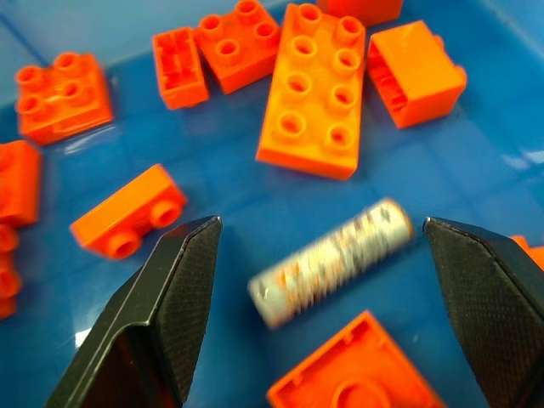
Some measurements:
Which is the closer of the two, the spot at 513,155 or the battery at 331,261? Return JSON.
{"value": "battery at 331,261"}
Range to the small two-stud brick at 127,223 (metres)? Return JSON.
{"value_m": 0.103}
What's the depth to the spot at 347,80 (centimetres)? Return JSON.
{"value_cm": 11.7}
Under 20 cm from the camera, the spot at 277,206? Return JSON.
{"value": true}
